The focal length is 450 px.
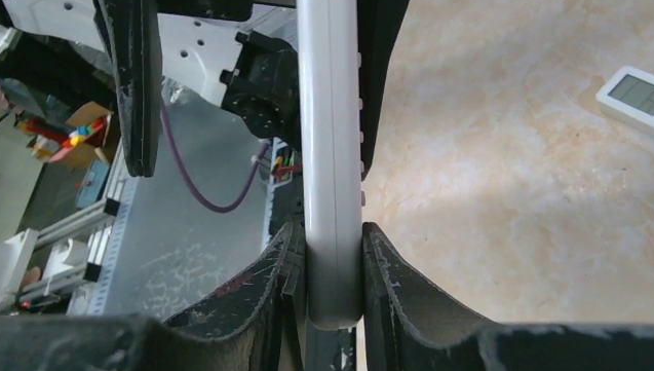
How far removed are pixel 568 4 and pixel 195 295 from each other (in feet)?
1.742

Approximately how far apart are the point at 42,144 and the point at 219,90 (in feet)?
12.832

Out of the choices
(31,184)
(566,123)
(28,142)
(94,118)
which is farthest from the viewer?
(28,142)

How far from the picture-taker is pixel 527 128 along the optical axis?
37.9 cm

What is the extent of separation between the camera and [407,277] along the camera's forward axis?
0.095 metres

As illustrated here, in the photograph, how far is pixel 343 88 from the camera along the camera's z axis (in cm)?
12.2

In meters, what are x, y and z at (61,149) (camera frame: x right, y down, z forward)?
(-1.462, -0.200, 2.487)

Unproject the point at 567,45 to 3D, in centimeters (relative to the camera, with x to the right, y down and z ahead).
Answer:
(21.7, -12.6, 38.4)

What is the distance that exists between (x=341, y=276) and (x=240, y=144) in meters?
0.544

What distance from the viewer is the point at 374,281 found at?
109mm

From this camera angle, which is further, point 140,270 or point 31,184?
point 31,184

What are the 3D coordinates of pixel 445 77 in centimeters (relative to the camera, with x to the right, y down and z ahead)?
(12.6, -11.4, 46.2)

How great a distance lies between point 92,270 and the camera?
0.750 m

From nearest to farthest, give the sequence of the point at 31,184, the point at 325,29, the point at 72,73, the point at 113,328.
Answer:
the point at 113,328, the point at 325,29, the point at 72,73, the point at 31,184

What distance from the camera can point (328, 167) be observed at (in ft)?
0.403

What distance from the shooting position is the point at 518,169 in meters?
0.370

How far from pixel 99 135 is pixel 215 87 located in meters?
2.274

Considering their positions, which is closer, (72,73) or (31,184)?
(72,73)

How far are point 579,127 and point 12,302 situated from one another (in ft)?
3.299

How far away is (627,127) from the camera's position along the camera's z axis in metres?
0.327

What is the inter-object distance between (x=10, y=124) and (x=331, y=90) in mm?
5644

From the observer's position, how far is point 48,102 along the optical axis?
3405 mm

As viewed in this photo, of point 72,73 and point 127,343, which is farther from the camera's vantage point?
point 72,73
